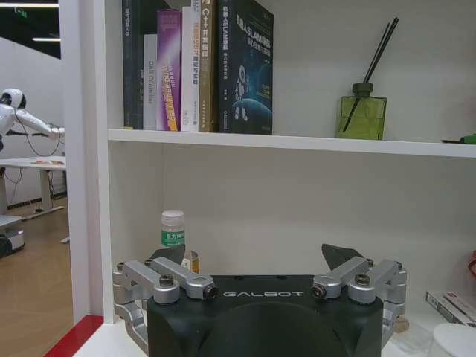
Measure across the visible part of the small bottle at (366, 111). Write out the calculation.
True size ≈ 9.0 cm
Edge pixels: (339, 109), (385, 113)
Apparent size = √((385 - 339)² + (113 - 109)²) = 46 px
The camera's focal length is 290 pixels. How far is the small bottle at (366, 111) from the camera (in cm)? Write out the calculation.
Distance from the camera = focal length × true size / apparent size = 290 × 9.0 / 46 = 56.7 cm
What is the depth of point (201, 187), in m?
0.684
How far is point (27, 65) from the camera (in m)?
3.860
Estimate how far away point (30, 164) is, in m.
2.762
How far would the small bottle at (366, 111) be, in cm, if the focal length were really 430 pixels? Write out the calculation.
Distance from the camera = focal length × true size / apparent size = 430 × 9.0 / 46 = 84.1 cm
